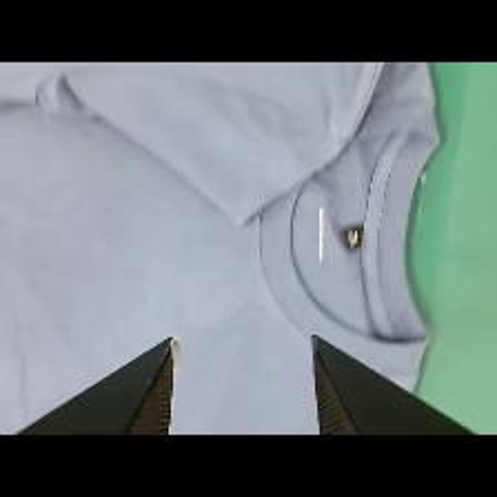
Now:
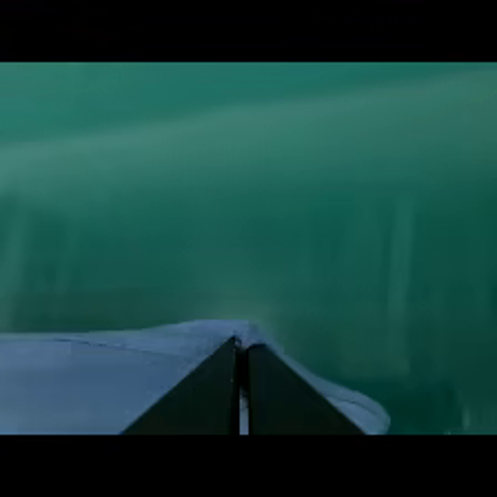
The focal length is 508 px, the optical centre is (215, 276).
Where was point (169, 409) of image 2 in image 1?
on the gripper
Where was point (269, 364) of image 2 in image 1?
on the gripper
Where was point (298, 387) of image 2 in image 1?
on the gripper
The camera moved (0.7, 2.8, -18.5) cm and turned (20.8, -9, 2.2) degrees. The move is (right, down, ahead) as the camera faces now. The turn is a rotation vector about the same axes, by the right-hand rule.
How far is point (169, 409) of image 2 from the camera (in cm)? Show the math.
Match in image 1: it moves with the camera, so can't triangulate
Depth: about 11.4 cm
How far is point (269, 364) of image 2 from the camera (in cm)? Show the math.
Match in image 1: it moves with the camera, so can't triangulate
Depth: about 14.5 cm
